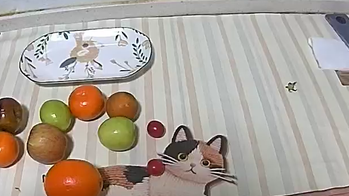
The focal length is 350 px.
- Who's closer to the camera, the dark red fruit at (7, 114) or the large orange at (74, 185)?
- the large orange
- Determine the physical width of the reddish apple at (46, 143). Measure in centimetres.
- 7.0 centimetres
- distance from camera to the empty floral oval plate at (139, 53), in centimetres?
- 72.7 centimetres
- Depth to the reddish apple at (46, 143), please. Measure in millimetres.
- 545 millimetres
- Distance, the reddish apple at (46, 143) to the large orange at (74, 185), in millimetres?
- 97 millimetres
